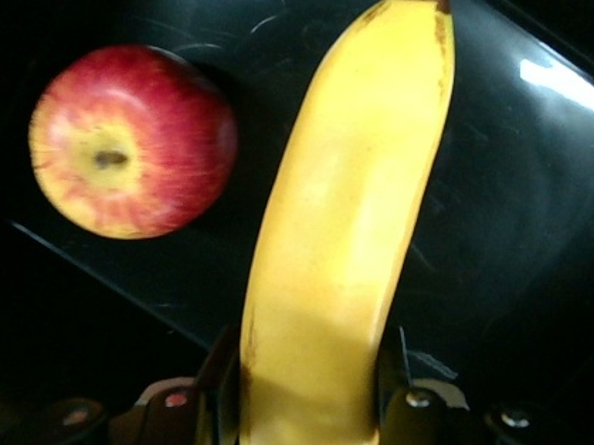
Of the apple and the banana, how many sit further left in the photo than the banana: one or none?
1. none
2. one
2
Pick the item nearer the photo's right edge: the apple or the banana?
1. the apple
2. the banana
2
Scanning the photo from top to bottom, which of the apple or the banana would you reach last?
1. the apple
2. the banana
2
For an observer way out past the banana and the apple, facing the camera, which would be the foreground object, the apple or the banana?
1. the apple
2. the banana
1
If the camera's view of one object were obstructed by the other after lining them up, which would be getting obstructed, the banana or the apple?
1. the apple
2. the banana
1
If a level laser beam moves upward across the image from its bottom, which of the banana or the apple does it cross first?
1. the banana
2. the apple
1
